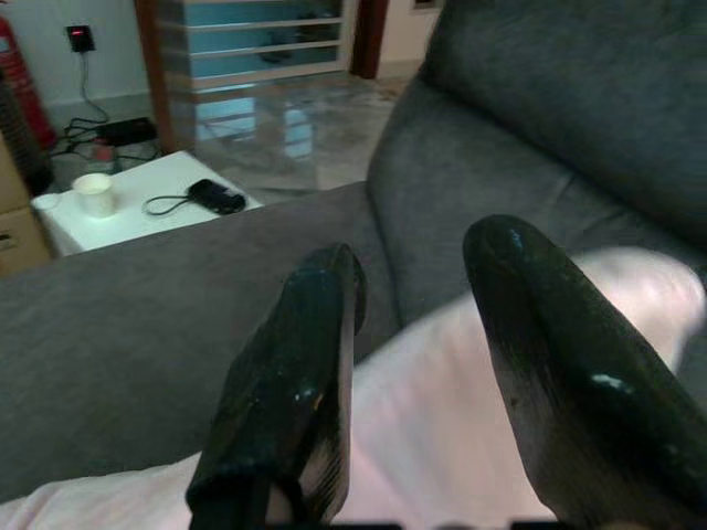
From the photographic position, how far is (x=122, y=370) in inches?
17.17

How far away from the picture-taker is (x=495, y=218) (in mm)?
95

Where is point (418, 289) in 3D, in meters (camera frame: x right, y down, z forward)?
(0.081, 0.041, 0.574)

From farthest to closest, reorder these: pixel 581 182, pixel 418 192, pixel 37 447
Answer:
pixel 418 192 → pixel 581 182 → pixel 37 447

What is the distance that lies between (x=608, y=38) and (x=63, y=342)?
580 mm

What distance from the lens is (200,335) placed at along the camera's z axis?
1.574 feet

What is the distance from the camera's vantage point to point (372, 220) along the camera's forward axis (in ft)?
2.154

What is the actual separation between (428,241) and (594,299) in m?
0.495

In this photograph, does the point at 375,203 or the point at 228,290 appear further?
the point at 375,203

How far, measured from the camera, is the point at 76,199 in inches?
37.33

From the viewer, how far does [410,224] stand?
57.4cm

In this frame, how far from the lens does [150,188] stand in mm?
1001

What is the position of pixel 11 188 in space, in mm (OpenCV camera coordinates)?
(-781, -158, 1014)

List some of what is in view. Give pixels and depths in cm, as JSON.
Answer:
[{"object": "white side table", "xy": [145, 203], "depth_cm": 95.8}, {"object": "small cup", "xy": [95, 195], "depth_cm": 87.6}]

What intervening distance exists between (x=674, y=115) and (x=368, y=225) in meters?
0.378

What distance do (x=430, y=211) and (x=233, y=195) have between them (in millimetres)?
570

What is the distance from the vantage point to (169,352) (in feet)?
1.509

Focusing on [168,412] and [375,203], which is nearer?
[168,412]
